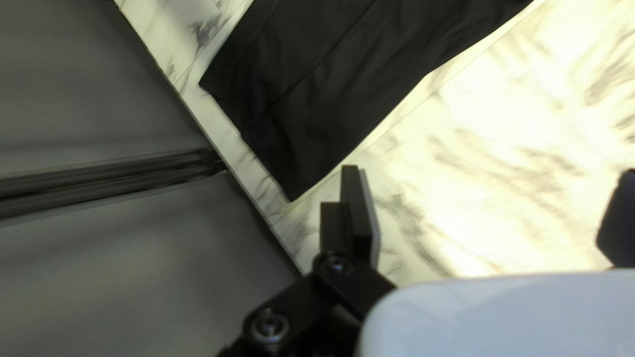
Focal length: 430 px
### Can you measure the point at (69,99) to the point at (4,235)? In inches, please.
9.6 in

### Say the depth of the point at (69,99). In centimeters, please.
59.5 cm

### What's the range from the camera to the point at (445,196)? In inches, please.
23.6 in

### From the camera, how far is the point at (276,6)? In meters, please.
0.653 m

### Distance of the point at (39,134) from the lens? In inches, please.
20.4 in

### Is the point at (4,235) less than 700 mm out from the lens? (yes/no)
Yes

